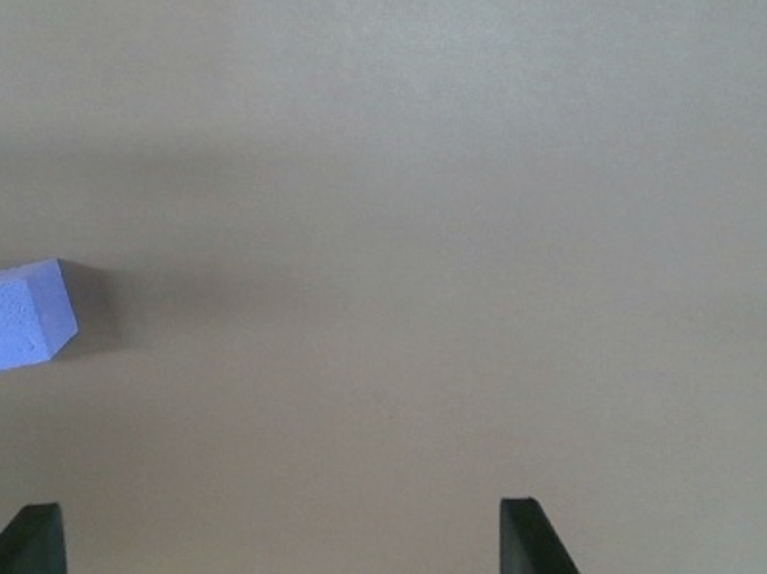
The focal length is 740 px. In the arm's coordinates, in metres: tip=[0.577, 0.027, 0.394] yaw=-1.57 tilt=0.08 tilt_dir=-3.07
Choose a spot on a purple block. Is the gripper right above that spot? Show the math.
Purple block: at (10, 318)
Spot straight below the gripper: (310, 218)
Offset right in the picture ≈ -0.201 m
Offset up in the picture ≈ -0.054 m
Picture right, in the arm's axes = (cos(yaw), sin(yaw)) = (cos(-1.57), sin(-1.57)) = (0.001, -1.000)
Picture up, in the arm's axes = (-sin(yaw), cos(yaw)) = (1.000, 0.001)
Move = offset right * picture right + offset up * picture up = -0.201 * (0.001, -1.000) + (-0.054) * (1.000, 0.001) = (-0.054, 0.201) m
Target = tip + move = (0.577, 0.027) + (-0.054, 0.201) = (0.523, 0.228) m
Length of the move = sqrt((-0.054)^2 + 0.201^2) = 0.208 m
Lined up (within 0.02 m)? 0.208 >= 0.02, so no
